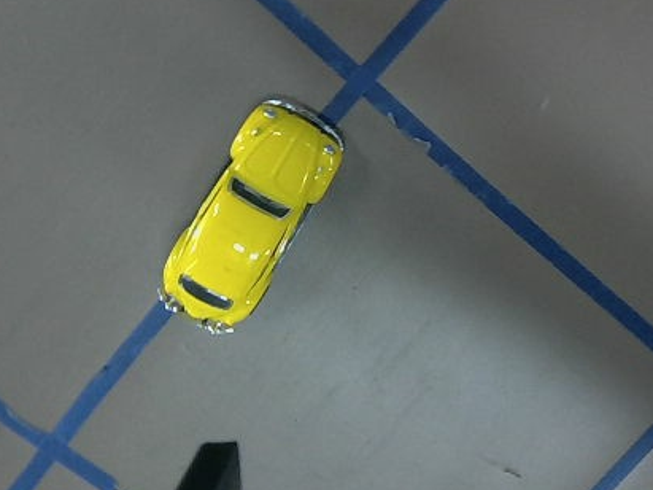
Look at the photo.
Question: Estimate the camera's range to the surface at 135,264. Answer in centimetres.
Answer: 35.6 centimetres from the camera.

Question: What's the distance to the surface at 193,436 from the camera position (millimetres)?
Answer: Depth: 376 millimetres.

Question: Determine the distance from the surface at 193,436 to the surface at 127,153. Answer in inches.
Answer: 5.6 inches or so.

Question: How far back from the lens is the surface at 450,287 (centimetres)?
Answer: Around 35.4 centimetres.

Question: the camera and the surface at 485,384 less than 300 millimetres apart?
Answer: No.

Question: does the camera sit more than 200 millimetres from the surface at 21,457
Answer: Yes.

